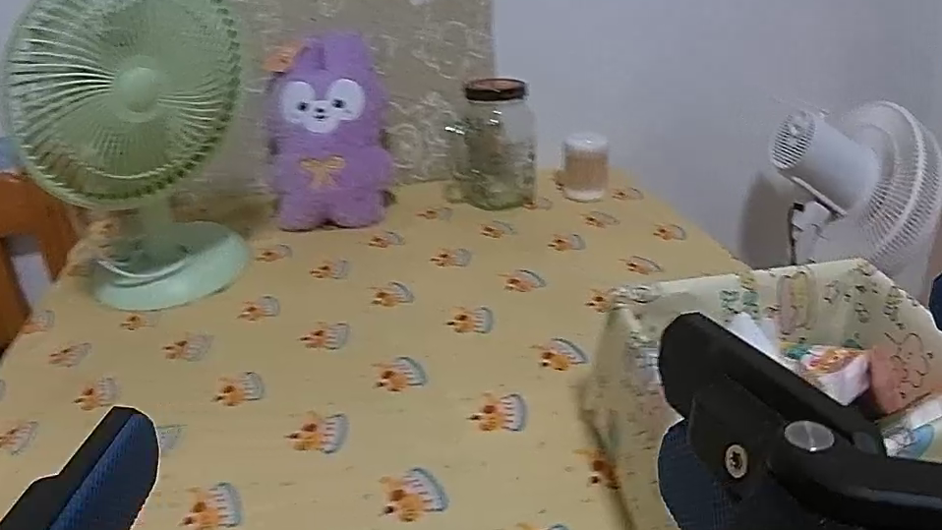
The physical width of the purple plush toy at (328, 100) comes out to 12.6 centimetres.
